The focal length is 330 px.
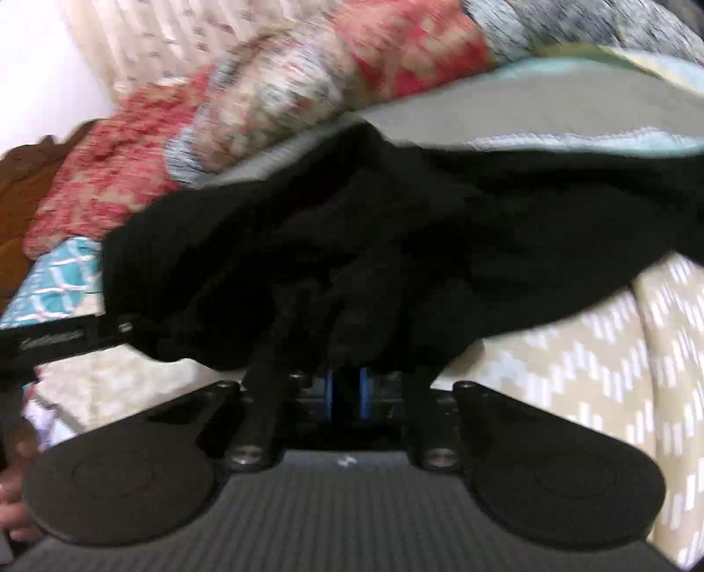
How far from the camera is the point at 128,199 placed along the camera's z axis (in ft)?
2.12

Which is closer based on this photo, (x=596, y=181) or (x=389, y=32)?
(x=596, y=181)

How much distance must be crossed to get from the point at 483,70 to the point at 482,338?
19.25 inches

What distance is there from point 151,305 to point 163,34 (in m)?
1.36

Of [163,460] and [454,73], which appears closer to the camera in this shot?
[163,460]

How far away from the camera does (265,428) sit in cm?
6.6

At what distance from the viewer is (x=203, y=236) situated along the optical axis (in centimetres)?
15.4

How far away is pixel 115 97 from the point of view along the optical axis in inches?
40.54

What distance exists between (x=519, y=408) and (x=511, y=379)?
8.9cm

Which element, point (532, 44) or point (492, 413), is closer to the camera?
point (492, 413)

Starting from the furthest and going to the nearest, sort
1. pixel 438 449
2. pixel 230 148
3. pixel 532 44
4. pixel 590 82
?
pixel 230 148 > pixel 532 44 > pixel 590 82 > pixel 438 449

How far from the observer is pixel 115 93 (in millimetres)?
1015

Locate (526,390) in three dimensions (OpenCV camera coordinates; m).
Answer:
(0.090, 0.052, 0.140)

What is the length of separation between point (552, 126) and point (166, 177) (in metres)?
0.69

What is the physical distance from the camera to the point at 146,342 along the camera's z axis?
16.8cm

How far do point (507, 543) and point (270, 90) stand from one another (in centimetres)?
61.5

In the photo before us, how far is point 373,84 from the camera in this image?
0.46m

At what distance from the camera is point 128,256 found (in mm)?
170

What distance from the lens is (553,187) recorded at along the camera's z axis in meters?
0.17

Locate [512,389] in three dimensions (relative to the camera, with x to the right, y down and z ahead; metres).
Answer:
(0.083, 0.052, 0.143)

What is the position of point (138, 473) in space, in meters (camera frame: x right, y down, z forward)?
(-0.038, 0.035, 0.044)

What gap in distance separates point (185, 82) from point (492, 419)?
1.16 meters

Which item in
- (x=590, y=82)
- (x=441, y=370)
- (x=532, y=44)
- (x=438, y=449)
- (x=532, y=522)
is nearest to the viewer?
(x=532, y=522)
